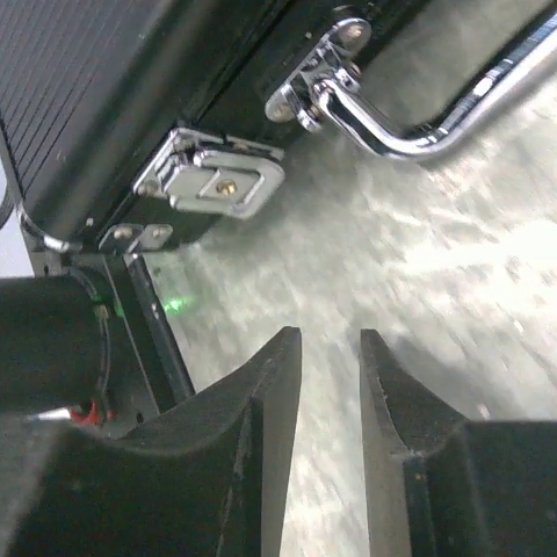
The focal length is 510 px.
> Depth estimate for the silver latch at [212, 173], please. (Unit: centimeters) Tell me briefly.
The distance between the lens and the silver latch at [212, 173] is 14.4 cm.
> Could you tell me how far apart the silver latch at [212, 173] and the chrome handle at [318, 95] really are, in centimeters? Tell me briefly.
The distance from the silver latch at [212, 173] to the chrome handle at [318, 95] is 3.9 cm.
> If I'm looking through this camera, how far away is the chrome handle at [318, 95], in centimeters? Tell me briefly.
The range from the camera to the chrome handle at [318, 95] is 12.8 cm.
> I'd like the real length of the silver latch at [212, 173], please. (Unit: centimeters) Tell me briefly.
The longest measurement of the silver latch at [212, 173] is around 4.0 cm.
